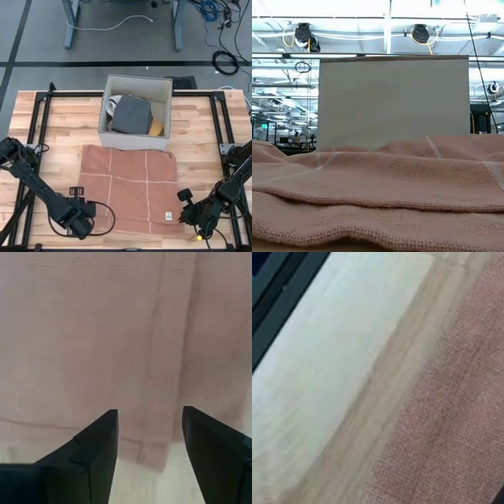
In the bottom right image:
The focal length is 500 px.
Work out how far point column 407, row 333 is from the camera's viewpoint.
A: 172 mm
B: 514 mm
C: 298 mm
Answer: A
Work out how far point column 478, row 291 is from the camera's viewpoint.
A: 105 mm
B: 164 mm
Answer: B
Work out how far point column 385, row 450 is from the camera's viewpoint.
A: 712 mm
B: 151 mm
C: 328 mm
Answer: B
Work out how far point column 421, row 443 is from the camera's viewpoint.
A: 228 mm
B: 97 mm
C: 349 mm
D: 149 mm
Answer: D
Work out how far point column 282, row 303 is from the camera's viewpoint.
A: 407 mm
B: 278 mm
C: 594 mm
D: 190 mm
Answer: D
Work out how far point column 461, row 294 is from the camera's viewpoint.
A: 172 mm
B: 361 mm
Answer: A
